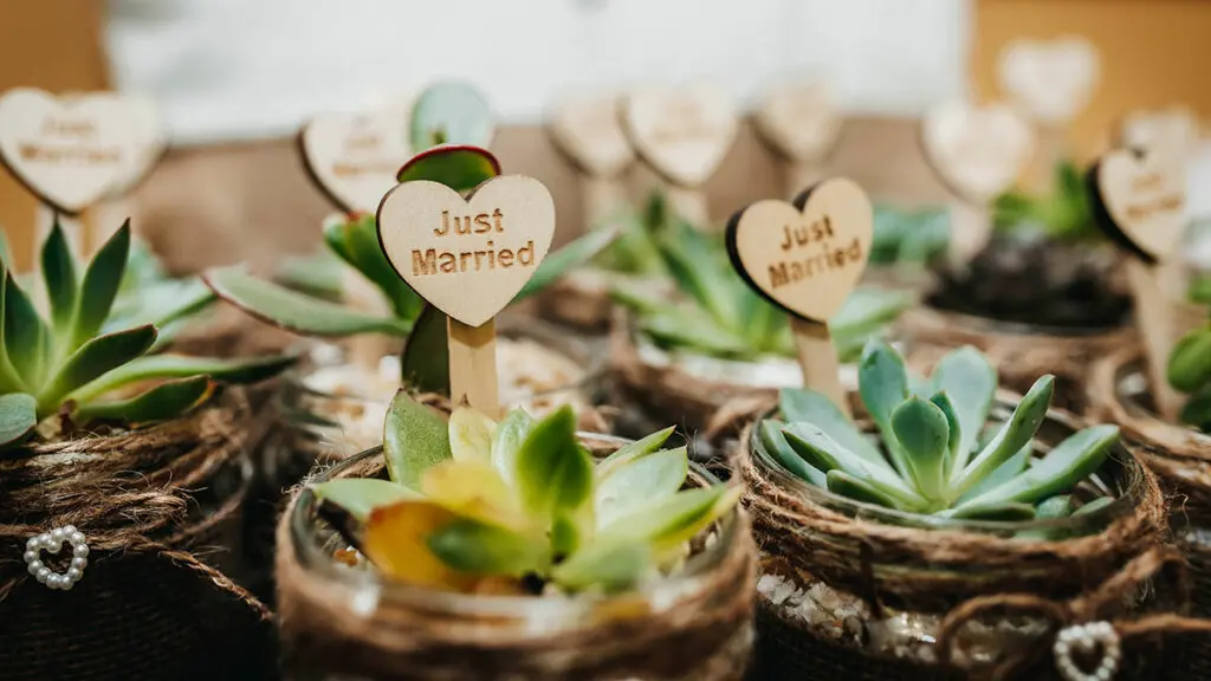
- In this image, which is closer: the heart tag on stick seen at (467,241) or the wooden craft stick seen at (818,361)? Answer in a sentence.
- The closer one is the heart tag on stick.
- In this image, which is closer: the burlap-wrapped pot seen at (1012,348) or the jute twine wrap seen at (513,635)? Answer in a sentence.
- The closer one is the jute twine wrap.
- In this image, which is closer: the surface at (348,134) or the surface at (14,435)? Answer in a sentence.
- The closer one is the surface at (14,435).
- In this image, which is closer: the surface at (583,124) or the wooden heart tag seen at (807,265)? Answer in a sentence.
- The closer one is the wooden heart tag seen at (807,265).
